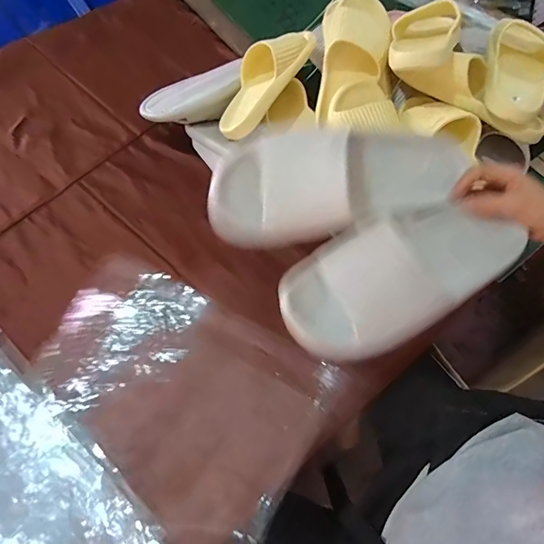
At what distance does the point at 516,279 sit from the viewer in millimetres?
911

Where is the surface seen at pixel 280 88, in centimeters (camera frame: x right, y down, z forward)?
(1.6, -30.7, 64.0)

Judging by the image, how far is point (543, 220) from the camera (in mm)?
394

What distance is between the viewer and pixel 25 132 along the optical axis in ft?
2.564

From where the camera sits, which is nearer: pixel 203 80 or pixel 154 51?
pixel 203 80

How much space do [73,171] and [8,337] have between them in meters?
0.301

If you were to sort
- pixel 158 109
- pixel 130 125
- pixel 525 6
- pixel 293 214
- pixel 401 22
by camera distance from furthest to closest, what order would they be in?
pixel 525 6 → pixel 130 125 → pixel 158 109 → pixel 401 22 → pixel 293 214

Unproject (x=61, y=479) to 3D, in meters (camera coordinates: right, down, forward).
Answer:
(-0.266, 0.265, 0.552)

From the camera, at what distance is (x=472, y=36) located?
2.337ft

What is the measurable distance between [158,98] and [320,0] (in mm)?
491

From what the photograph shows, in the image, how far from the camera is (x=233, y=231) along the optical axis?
1.360ft

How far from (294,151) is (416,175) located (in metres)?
0.147

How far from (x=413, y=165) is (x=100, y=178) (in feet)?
1.840

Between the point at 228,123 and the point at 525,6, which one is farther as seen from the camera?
the point at 525,6

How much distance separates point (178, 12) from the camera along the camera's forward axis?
2.902 feet

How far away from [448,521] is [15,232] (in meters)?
0.738

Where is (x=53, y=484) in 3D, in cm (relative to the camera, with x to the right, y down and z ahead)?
(-27.5, 27.1, 55.3)

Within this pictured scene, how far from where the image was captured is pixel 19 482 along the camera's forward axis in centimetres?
55.2

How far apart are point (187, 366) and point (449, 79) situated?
54.0 cm

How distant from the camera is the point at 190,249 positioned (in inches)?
26.07

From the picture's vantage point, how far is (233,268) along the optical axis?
63.3cm

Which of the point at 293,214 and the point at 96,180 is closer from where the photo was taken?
the point at 293,214

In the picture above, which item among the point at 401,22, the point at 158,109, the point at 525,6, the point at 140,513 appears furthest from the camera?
the point at 525,6
